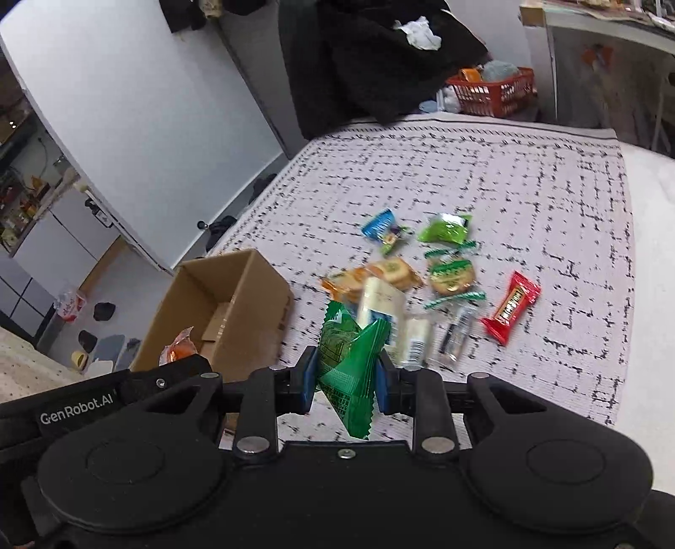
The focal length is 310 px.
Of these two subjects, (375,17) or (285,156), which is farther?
(285,156)

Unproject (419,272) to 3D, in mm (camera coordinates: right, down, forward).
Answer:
(83, -7, 355)

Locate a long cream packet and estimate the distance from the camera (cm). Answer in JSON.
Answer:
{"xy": [380, 308], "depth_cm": 27.7}

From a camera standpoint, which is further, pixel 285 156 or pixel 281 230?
pixel 285 156

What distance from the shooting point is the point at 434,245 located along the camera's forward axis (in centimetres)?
36.9

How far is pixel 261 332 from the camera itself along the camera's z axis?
1.099 feet

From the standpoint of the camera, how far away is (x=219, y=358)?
0.274 metres

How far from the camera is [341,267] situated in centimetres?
41.2

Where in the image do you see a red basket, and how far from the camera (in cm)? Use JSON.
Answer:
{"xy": [490, 91], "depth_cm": 46.3}

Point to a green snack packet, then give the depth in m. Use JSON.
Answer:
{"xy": [348, 363], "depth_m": 0.128}

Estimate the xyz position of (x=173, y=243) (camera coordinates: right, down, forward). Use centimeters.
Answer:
(-82.1, -16.8, 132.8)

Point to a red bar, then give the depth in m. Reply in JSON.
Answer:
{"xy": [511, 306], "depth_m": 0.263}

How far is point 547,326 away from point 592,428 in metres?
0.242

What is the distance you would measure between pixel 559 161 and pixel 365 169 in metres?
0.322

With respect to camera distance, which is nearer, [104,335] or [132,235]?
[132,235]

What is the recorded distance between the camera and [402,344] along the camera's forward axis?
28.1 cm

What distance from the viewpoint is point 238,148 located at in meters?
1.462

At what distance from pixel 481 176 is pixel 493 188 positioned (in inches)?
1.37

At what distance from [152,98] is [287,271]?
123.5 cm

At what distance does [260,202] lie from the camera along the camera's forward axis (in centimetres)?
59.4

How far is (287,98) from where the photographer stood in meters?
1.333
